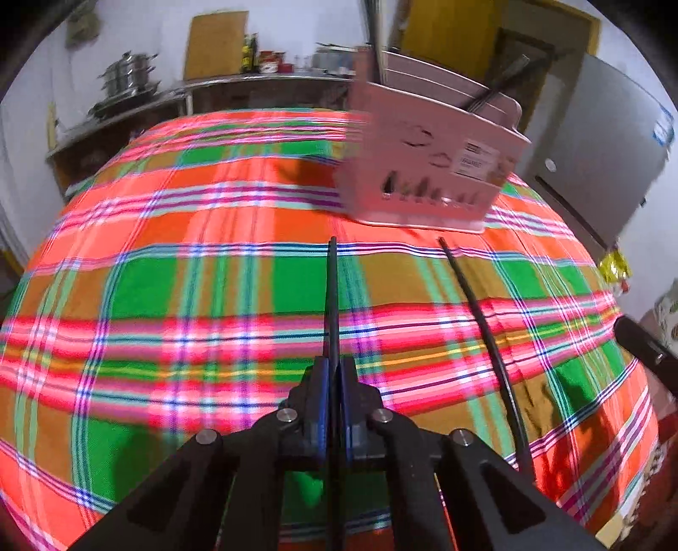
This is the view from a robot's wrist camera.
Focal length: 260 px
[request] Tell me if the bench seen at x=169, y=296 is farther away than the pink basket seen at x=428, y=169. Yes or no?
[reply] no
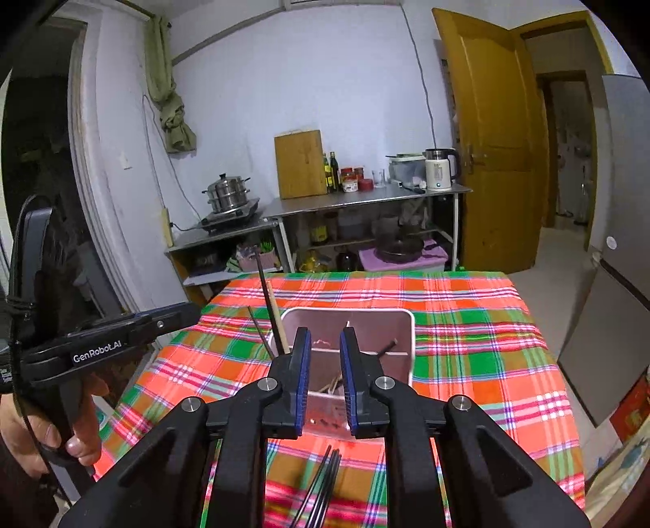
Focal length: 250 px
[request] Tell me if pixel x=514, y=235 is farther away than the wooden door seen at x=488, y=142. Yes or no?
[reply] yes
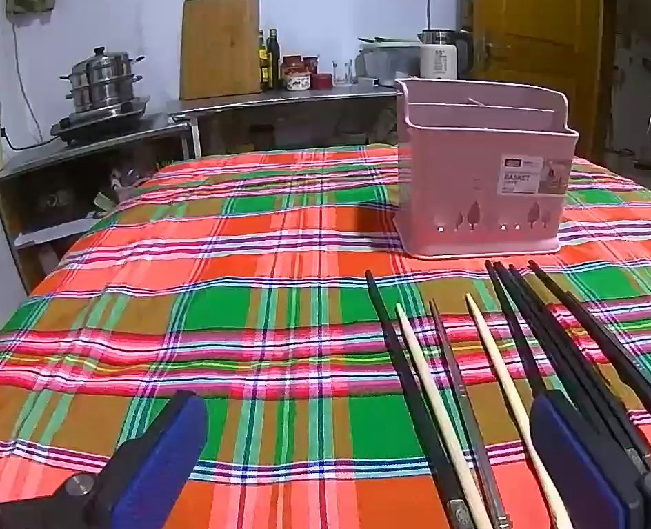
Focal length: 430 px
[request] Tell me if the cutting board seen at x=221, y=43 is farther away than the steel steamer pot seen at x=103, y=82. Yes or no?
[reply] yes
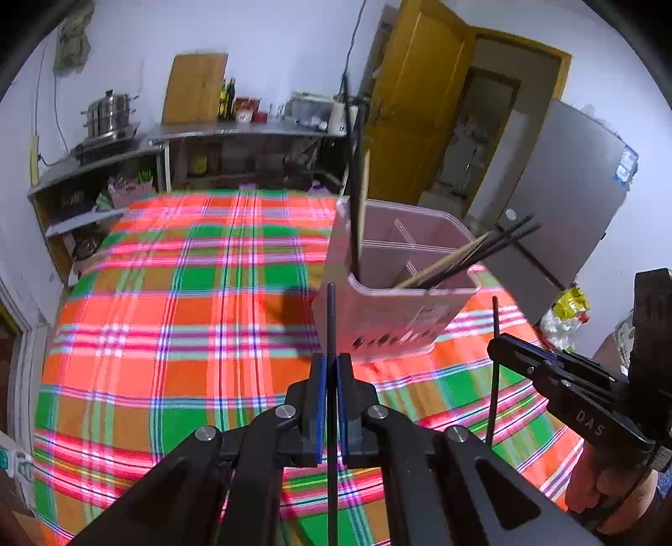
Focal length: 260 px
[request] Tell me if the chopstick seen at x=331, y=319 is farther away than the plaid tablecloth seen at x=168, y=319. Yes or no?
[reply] no
